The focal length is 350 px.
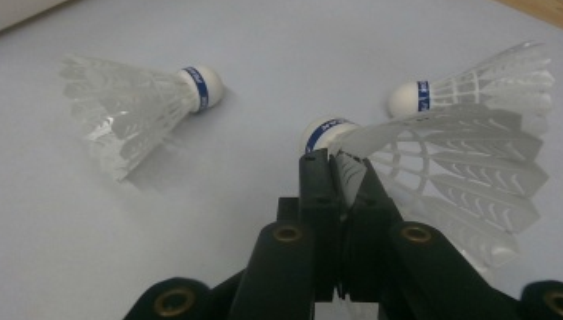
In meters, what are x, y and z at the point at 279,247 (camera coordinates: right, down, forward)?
(0.000, 0.017, 0.069)

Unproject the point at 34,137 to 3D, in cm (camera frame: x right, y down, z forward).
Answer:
(-14.2, -1.3, 20.5)

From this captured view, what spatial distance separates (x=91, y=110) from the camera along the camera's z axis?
203mm

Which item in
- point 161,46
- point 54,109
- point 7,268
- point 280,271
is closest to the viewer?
point 280,271

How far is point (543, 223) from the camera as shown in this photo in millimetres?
188

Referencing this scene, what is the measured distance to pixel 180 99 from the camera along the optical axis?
19.0 centimetres

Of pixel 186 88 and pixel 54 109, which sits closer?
pixel 186 88

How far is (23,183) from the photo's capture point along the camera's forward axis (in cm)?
18.9

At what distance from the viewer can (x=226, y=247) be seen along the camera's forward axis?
0.17 metres

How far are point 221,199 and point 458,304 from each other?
14.9 centimetres

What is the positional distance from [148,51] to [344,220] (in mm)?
216

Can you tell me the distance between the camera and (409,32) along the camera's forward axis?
0.887 feet

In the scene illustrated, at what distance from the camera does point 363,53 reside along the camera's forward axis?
25.5 centimetres

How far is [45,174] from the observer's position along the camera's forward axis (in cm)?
19.3

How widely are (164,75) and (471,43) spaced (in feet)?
0.76

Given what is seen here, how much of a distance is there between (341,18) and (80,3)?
0.663 ft

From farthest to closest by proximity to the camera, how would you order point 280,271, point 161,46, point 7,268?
point 161,46 > point 7,268 > point 280,271

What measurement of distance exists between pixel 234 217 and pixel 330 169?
0.291ft

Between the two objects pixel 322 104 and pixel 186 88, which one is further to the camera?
pixel 322 104

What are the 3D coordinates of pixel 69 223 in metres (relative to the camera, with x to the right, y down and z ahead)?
(-0.107, 0.032, 0.178)

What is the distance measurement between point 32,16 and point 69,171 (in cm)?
13.6

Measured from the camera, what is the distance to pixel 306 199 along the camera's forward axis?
8.3 cm

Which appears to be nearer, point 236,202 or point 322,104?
point 236,202
